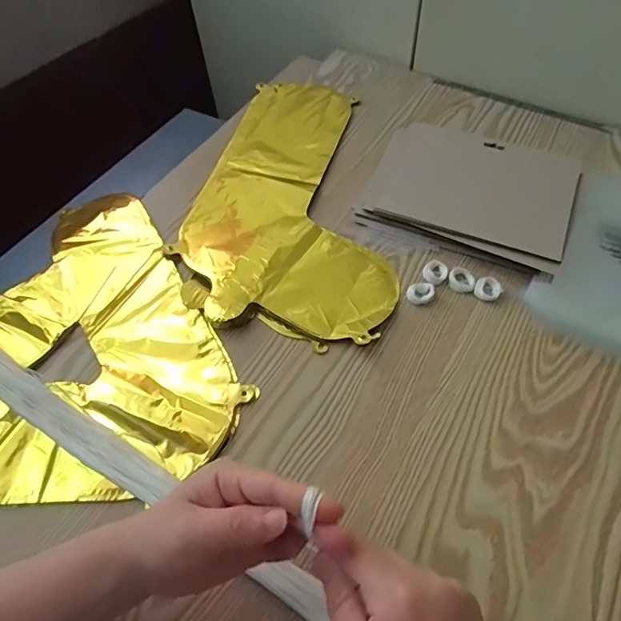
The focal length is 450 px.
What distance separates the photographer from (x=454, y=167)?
541 mm

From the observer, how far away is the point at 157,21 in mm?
926

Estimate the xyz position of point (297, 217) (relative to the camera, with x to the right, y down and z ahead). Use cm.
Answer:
(-1.5, -10.6, 50.8)

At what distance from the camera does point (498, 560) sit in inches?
12.25

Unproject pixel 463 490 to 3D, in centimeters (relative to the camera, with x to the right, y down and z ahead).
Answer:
(11.6, 13.7, 33.9)

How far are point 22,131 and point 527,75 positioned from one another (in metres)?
0.856

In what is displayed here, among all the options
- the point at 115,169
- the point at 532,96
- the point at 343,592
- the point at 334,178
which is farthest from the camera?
the point at 532,96

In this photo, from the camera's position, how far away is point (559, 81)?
0.668m

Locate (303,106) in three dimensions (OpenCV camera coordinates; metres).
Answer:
(-0.010, -0.288, 0.633)

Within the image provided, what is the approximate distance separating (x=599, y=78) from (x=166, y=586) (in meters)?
0.808

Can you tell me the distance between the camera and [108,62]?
0.893 meters

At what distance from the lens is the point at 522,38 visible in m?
0.645

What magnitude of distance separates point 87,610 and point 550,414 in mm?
355

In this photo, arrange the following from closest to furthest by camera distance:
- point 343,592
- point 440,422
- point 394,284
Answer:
1. point 343,592
2. point 440,422
3. point 394,284

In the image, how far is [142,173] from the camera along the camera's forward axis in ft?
2.045

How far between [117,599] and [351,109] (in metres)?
0.606

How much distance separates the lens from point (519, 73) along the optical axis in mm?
674

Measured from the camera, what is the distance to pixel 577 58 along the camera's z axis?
0.645 meters

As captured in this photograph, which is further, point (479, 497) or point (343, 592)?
point (479, 497)

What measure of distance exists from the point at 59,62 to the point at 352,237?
0.703m

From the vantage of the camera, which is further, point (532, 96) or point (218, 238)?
point (532, 96)

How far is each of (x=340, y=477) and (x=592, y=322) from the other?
0.924ft

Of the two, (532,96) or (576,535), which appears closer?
(576,535)
